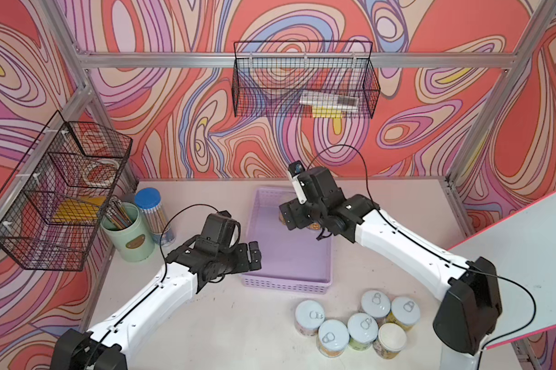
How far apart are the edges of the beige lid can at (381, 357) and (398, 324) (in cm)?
8.8
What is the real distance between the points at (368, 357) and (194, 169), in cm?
84.5
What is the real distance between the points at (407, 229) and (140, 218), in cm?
70.9
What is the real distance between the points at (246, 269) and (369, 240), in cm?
29.8
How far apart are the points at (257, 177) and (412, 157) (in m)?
0.57
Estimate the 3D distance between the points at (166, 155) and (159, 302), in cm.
78.7
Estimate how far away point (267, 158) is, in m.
1.21
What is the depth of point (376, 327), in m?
0.83
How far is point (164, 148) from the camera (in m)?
1.16
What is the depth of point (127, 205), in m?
0.96
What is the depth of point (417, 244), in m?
0.54
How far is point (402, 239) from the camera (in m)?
0.55
